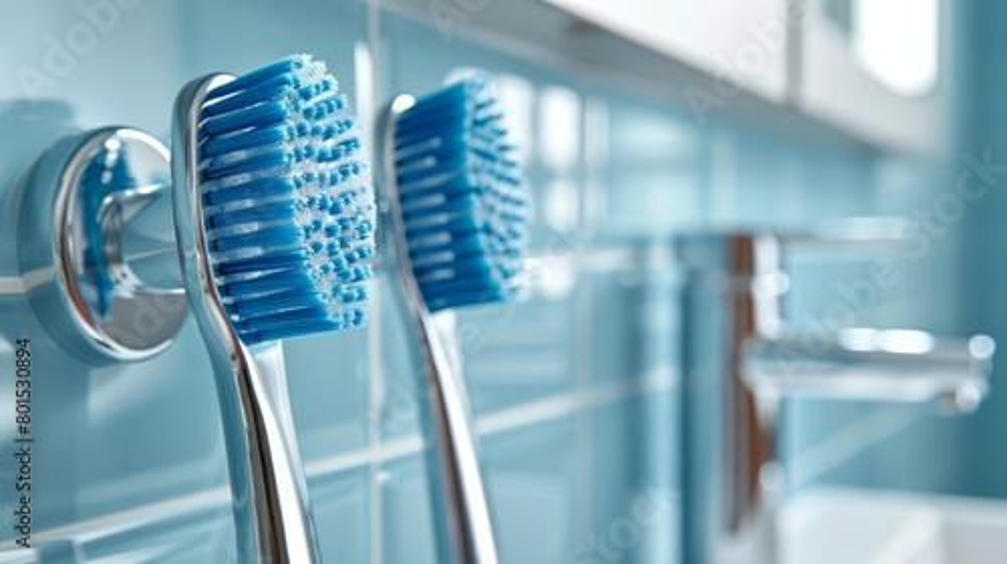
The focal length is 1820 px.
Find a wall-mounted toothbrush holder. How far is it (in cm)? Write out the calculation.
Location: (103, 246)
Endpoints: (91, 131), (113, 361)
Span in the image = √((113 - 91)² + (361 - 131)²) = 231 px
True span ≈ 2.4 cm
Depth = focal length × true span / span in the image = 1820 × 2.4 / 231 = 18.9 cm
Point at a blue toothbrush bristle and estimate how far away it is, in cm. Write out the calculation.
Location: (286, 202)
Endpoints: (272, 63), (299, 335)
Span in the image = √((299 - 272)² + (335 - 63)²) = 273 px
True span ≈ 2.8 cm
Depth = focal length × true span / span in the image = 1820 × 2.8 / 273 = 18.7 cm
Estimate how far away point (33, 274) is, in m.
0.19
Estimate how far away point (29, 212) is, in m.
0.19
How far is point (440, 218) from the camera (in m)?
0.22
